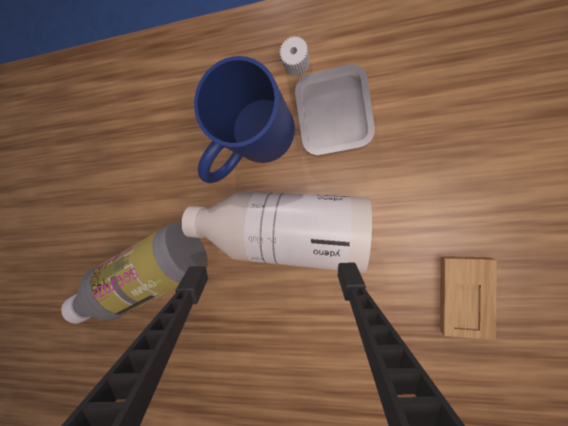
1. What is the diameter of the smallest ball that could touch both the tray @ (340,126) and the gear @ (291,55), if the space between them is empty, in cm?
0.9
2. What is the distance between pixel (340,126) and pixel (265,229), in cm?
12.5
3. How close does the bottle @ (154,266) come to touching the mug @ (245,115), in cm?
5.6
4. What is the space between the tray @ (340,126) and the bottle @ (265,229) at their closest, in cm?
4.1
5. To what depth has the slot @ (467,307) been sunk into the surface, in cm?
0.3
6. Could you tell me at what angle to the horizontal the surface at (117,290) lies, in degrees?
12
